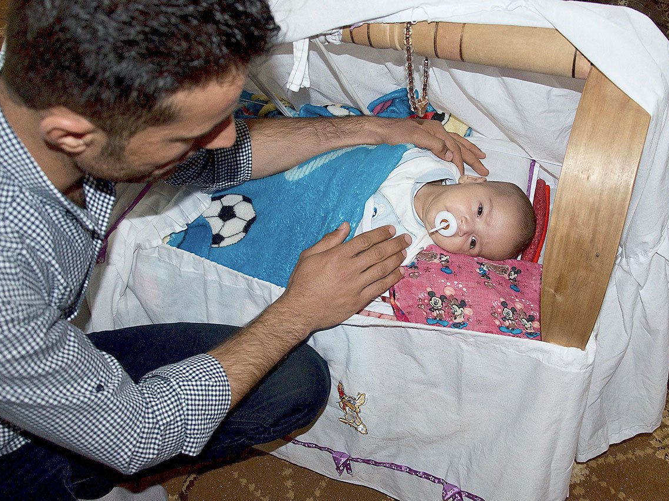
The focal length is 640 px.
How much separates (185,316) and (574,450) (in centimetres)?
77

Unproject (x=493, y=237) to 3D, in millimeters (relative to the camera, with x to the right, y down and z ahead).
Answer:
(304, -26, 1223)

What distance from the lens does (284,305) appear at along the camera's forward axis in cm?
105

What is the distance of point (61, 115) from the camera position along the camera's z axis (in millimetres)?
747

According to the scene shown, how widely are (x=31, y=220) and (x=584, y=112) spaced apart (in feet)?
2.36

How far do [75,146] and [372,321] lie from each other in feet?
1.73

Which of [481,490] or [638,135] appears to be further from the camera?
[481,490]

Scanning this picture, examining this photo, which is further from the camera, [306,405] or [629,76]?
[306,405]

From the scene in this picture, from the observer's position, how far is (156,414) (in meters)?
0.90

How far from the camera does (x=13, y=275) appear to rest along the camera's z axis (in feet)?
2.57

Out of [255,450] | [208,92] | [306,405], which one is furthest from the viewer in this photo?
[255,450]

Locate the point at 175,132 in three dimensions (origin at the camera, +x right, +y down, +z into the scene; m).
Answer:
(-0.20, -0.15, 0.80)

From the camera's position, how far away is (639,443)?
1.43 m

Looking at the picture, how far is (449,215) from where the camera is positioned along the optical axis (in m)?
1.20

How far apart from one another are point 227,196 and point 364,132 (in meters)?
0.31

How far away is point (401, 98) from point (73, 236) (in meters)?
0.76

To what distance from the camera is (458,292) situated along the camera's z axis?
1.14 metres

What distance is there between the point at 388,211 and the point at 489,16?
43 cm

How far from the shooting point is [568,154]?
0.82 m

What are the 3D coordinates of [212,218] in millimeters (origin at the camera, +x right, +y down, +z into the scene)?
(-245, -65, 1293)

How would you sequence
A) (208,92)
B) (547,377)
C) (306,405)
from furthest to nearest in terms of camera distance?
(306,405)
(547,377)
(208,92)

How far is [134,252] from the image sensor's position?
124 centimetres

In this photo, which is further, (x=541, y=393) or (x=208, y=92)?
(x=541, y=393)
